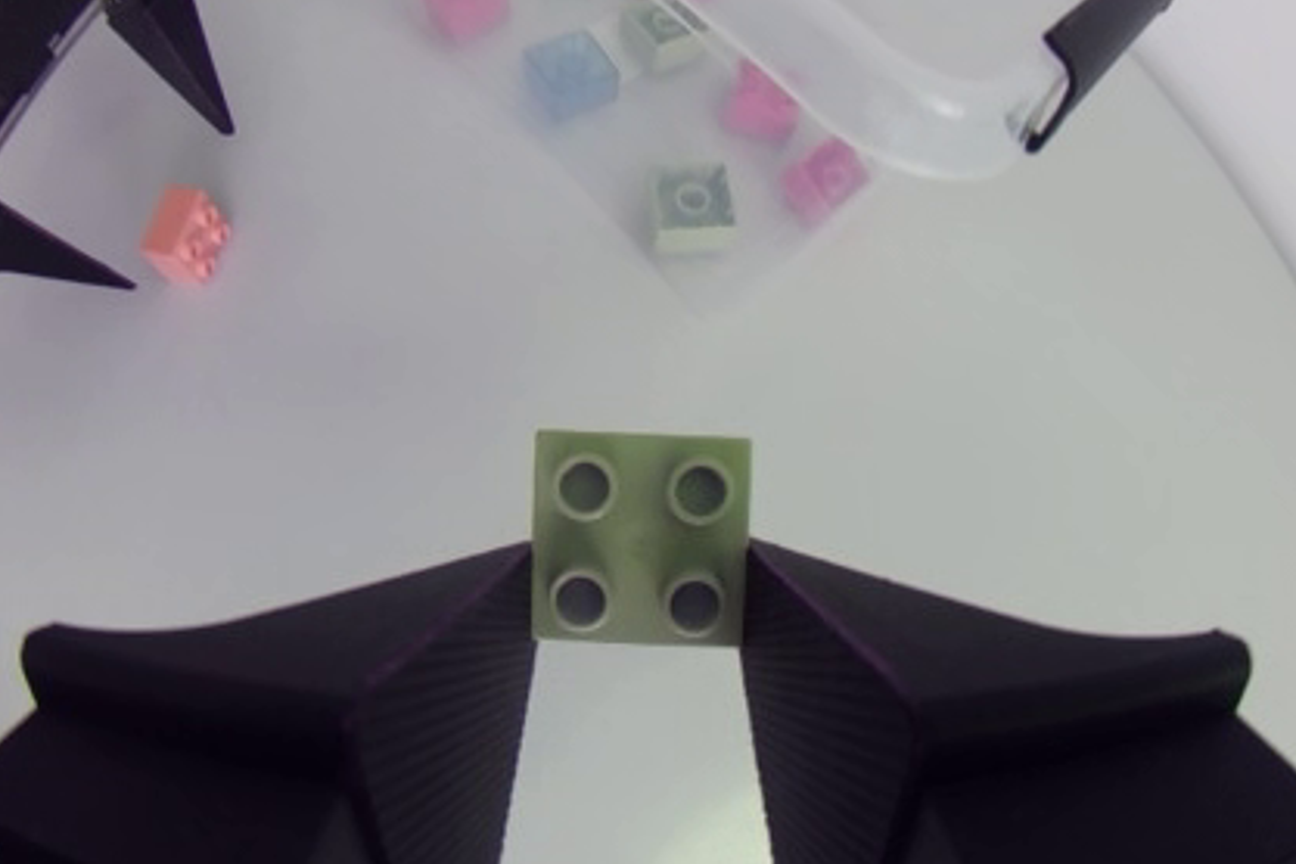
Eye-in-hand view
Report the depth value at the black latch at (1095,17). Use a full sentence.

From the lens, the black latch at (1095,17) is about 11.9 cm away.

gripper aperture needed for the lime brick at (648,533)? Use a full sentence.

In reality, the lime brick at (648,533) is 3.1 cm wide.

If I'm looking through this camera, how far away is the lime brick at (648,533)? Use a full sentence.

From the lens, the lime brick at (648,533) is about 9.9 cm away.

